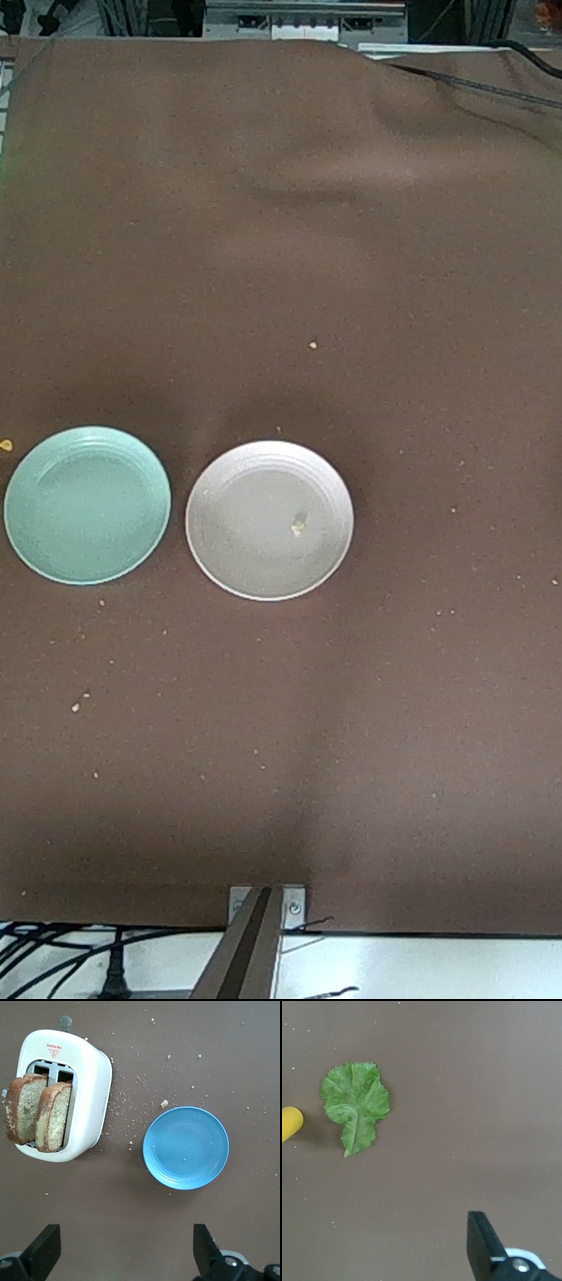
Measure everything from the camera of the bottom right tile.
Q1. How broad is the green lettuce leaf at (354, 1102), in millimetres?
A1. 111 mm

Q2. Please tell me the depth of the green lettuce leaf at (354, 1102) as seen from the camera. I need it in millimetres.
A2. 559 mm

